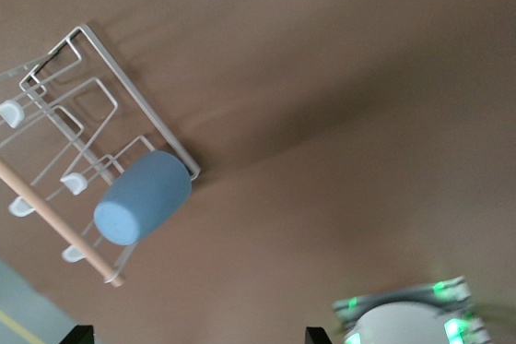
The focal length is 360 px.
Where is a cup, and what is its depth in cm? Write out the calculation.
Location: (143, 198)
Opposite edges: (120, 176), (164, 220)
Size in pixels = sqrt((164 - 120)^2 + (220 - 176)^2) = 62 px
Real size: about 7.0 cm
Distance from the camera = focal length * real size / size in pixels = 360 * 7.0 / 62 = 40.6 cm
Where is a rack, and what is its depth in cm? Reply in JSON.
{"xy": [84, 92], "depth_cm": 45.5}
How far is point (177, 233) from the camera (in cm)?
57.3
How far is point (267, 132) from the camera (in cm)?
43.5
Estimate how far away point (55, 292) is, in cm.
76.2
